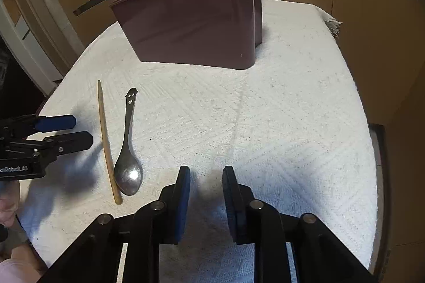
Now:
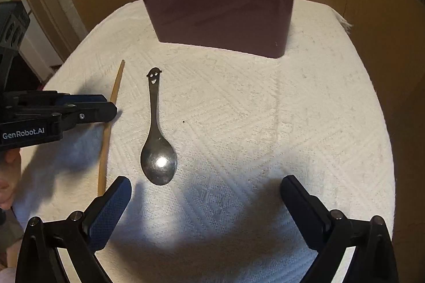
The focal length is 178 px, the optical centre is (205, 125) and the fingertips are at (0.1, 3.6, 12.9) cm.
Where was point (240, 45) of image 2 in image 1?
[209, 59]
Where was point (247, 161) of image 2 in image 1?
[201, 176]
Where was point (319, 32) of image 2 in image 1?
[297, 35]
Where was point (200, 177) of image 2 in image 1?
[159, 189]
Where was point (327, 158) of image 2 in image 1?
[288, 172]
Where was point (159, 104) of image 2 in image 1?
[133, 123]
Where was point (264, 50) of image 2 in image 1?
[232, 63]
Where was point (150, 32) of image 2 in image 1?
[134, 51]
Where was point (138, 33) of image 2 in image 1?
[123, 53]
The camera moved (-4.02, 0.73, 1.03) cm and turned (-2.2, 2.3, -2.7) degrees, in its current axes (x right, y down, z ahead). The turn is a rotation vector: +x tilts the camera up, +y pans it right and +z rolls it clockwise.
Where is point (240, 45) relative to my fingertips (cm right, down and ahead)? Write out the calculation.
Match in image 1: (209, 59)
Lens distortion: too large to triangulate
Depth ≈ 18.4 cm
Right of the camera ≈ 4.0 cm
Down from the camera ≈ -9.1 cm
From the fingertips = (right, down, depth) - fingertips = (4.0, -9.1, 18.4) - (0.1, 3.6, 12.9) = (3.9, -12.7, 5.5) cm
Would the fingertips close on that exact spot? no
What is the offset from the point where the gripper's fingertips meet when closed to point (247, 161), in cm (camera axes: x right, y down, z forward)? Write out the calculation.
Match in image 1: (201, 176)
Lens distortion: small
Without the rotation = (201, 176) rotated by (2.2, -2.3, 2.7) degrees = (192, 168)
Parallax in x = 192 - 247 = -55 px
Pixels from centre = 192 - 205 = -13 px
Depth = (focal length · move right - pixels from centre · move ahead) / parallax = (178 · (-4.02) - (-13) · 1.03) / (-55) = (-715.56 - (-13.39)) / (-55) = -702.17 / (-55) = 12.8 cm
Right of the camera = (x - centre x) · depth / focal length = (247 - 205) · 12.8 / 178 = 3.0 cm
Down from the camera = (y - centre y) · depth / focal length = (161 - 125) · 12.8 / 178 = 2.6 cm
From the fingertips = (right, down, depth) - fingertips = (3.0, 2.6, 12.8) - (0.1, 3.6, 12.9) = (2.9, -1.0, -0.1) cm
Would the fingertips close on that exact spot? maybe
